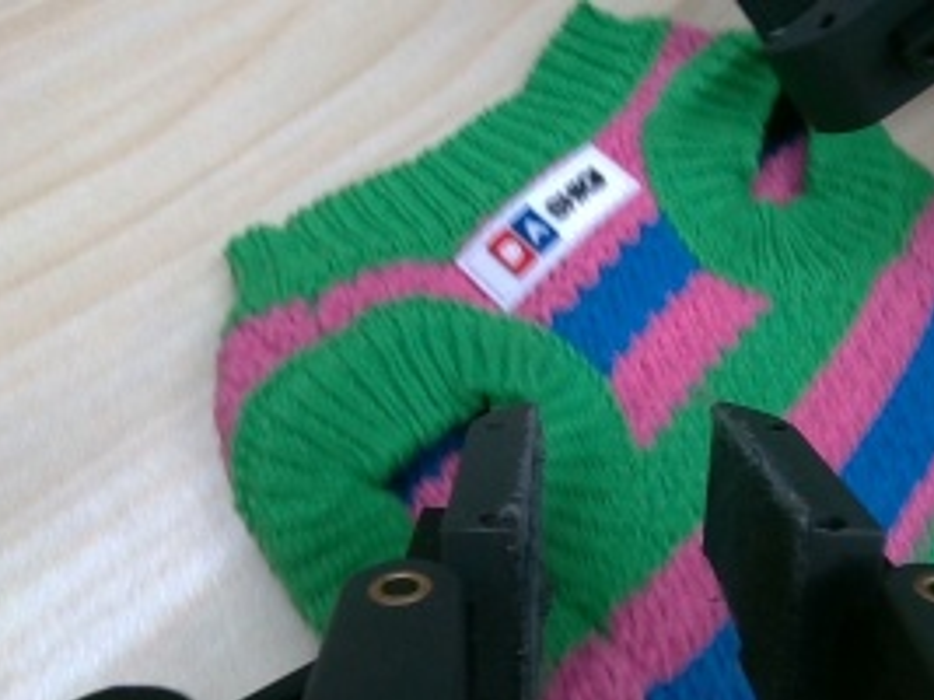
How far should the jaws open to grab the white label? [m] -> 0.014 m
